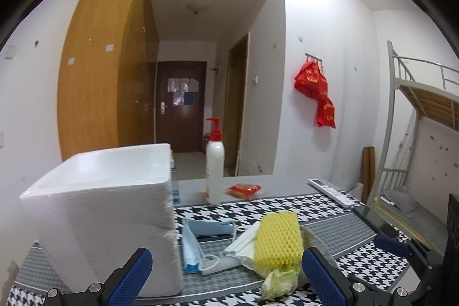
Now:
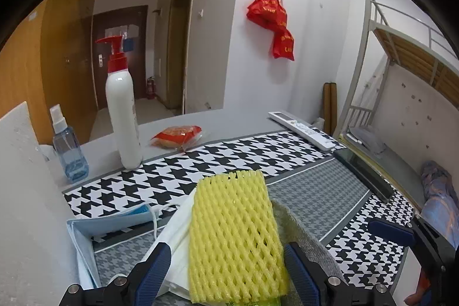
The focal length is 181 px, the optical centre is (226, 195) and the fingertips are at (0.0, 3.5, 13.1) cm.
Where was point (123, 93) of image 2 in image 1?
[219, 156]
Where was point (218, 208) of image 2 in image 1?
[270, 229]
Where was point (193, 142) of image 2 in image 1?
[255, 195]
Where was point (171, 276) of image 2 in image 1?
[243, 255]
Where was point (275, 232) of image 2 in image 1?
[300, 242]
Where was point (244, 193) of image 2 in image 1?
[284, 223]
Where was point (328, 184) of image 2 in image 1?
[343, 228]
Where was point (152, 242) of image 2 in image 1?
[231, 243]
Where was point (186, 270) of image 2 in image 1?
[252, 253]
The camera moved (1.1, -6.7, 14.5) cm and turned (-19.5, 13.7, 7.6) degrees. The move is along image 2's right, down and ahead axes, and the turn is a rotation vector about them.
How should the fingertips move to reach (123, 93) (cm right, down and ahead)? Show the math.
Match in image 1: (219, 156)
Lens distortion: too large to triangulate
Depth by eye ≈ 16.9 cm
Right of the camera ≈ -12.7 cm
Down from the camera ≈ -12.6 cm
From the fingertips = (right, down, depth) - fingertips = (-12.7, -12.6, 16.9) - (0.0, 3.5, 13.1) = (-12.7, -16.1, 3.8) cm
Is that point where the fingertips would close? no
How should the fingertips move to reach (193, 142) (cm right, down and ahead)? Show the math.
Match in image 1: (255, 195)
Lens distortion: too large to triangulate
Depth by eye ≈ 29.0 cm
Right of the camera ≈ -5.6 cm
Down from the camera ≈ -9.0 cm
From the fingertips = (right, down, depth) - fingertips = (-5.6, -9.0, 29.0) - (0.0, 3.5, 13.1) = (-5.6, -12.5, 15.9) cm
Is that point where the fingertips would close? no
